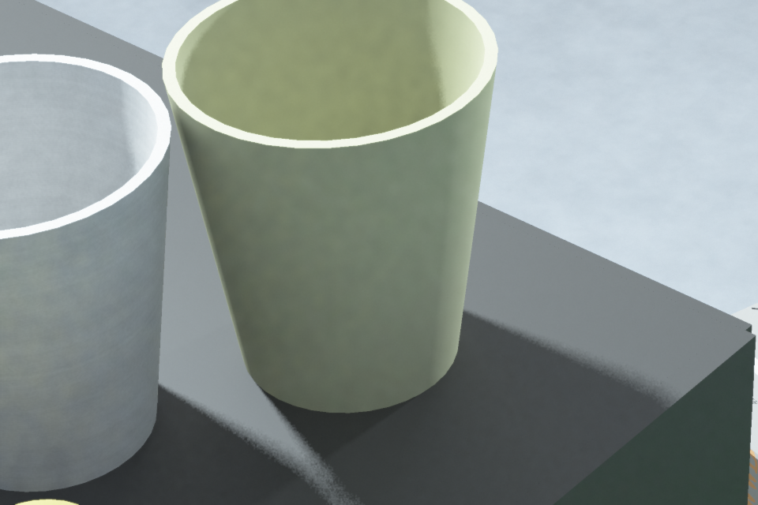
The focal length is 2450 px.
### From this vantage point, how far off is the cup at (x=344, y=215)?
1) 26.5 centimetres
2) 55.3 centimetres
2

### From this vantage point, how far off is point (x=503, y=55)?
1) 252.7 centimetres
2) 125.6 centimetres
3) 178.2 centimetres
1

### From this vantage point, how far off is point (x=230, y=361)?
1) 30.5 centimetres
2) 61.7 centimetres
2

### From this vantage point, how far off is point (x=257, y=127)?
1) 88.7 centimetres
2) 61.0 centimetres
2

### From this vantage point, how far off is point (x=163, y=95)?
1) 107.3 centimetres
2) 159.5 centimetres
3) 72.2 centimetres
3

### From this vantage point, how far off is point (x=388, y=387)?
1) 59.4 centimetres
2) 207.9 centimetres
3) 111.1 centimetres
1

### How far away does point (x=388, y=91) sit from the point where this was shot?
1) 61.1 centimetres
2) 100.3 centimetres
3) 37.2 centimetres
1

